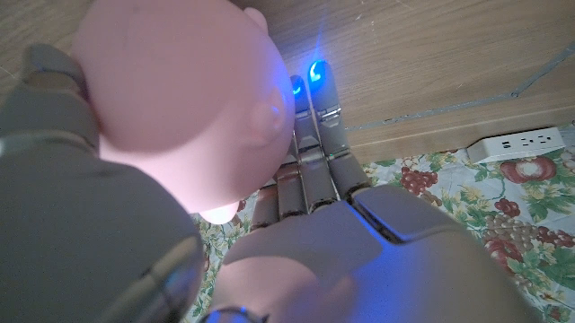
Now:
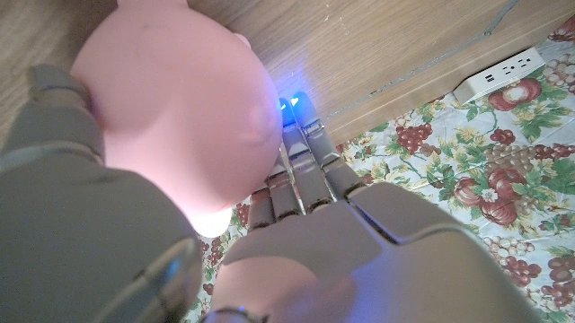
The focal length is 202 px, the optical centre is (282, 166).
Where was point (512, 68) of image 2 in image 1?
[531, 142]
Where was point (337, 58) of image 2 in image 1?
[360, 67]
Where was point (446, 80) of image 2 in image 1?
[463, 133]
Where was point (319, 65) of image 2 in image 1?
[340, 68]
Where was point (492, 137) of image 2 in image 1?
[497, 205]
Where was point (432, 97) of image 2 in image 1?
[445, 147]
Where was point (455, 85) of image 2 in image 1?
[470, 142]
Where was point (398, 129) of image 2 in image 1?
[403, 169]
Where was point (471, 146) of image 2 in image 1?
[473, 208]
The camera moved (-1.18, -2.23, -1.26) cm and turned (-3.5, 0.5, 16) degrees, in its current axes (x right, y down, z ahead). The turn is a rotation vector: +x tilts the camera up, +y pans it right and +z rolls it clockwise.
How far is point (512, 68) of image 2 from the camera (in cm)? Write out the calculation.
In image 1: (531, 142)
Lens distortion: small, but non-square pixels can throw off triangulation
Depth ≈ 46.4 cm
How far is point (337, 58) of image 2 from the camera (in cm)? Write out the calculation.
In image 1: (360, 67)
Lens distortion: small, but non-square pixels can throw off triangulation
Depth ≈ 24.3 cm
